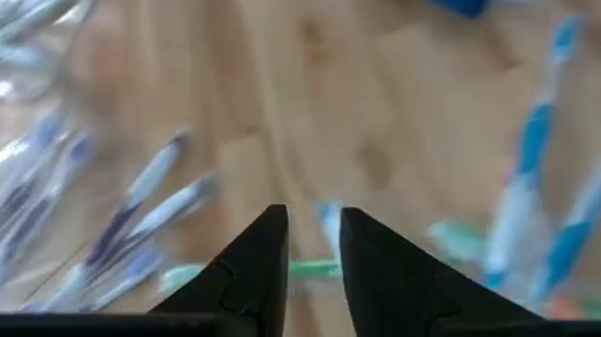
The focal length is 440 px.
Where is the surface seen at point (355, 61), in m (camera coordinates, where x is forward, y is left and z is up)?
(0.335, -0.042, 0.083)

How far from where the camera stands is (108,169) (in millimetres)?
361

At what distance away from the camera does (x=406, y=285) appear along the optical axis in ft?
0.23

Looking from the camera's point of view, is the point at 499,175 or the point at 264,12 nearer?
the point at 499,175

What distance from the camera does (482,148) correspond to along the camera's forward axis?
285 millimetres

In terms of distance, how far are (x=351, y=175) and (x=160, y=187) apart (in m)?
0.15

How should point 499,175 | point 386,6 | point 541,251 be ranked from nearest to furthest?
point 541,251, point 499,175, point 386,6

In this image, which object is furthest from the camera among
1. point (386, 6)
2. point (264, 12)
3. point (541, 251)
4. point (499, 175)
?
point (264, 12)

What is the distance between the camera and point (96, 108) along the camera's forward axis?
1.287 ft

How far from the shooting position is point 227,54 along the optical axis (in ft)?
1.22

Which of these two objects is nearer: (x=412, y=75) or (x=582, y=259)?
(x=582, y=259)

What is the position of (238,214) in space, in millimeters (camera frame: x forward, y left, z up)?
(313, 45, -33)

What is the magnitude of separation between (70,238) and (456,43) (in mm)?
334

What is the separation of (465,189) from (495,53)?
10.3 cm

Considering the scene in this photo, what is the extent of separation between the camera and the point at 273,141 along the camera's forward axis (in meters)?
0.33

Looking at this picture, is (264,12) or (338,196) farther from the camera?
(264,12)

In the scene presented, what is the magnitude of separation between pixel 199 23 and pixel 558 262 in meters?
0.33

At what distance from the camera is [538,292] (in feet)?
0.76

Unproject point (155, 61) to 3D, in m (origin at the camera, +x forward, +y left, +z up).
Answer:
(0.393, 0.135, 0.100)

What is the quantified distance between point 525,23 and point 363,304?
29.4 centimetres

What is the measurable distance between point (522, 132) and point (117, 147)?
311 mm

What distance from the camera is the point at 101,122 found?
0.38 m

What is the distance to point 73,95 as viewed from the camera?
0.41 meters
